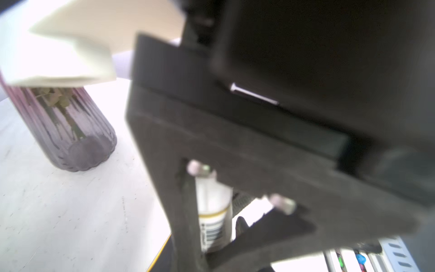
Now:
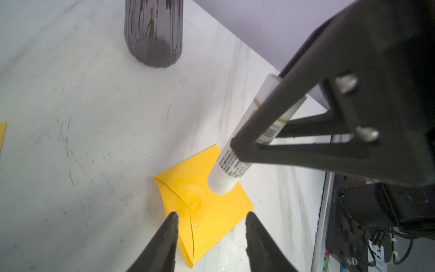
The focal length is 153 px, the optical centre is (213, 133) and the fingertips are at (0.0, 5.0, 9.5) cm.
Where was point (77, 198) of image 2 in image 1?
out of view
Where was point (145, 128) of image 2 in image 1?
[103, 243]
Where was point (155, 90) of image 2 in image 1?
[103, 191]
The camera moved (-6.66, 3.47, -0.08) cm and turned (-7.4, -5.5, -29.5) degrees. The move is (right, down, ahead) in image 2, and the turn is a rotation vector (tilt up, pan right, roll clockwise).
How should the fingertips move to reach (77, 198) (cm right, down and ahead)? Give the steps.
Same point in image 1: out of view, so can't triangulate
Depth by eye ≈ 17.2 cm
Right of the camera ≈ -15.4 cm
Down from the camera ≈ 6.9 cm
Offset = (right, down, depth) - fingertips = (-15.4, 6.9, 17.2) - (0.0, 5.0, 9.5) = (-15.4, 1.9, 7.7) cm
Between the fingers? no
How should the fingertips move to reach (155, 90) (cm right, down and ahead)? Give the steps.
Same point in image 1: (103, 191)
Lens distortion: small
With the camera's turn undone = (103, 191) rotated by (7.4, 5.5, 29.5) degrees = (117, 115)
Disparity in x = 117 - 155 = -38 px
Pixels from centre = 117 - 213 = -96 px
Depth = (focal length * move right - pixels from centre * move ahead) / disparity = (153 * (-6.66) - (-96) * (-0.08)) / (-38) = (-1018.98 - 7.68) / (-38) = -1026.66 / (-38) = 27.0 cm
Right of the camera ≈ -10.3 cm
Down from the camera ≈ -7.2 cm
Offset = (right, down, depth) - fingertips = (-10.3, -7.2, 27.0) - (0.0, 5.0, 9.5) = (-10.3, -12.2, 17.5) cm
Between the fingers? no
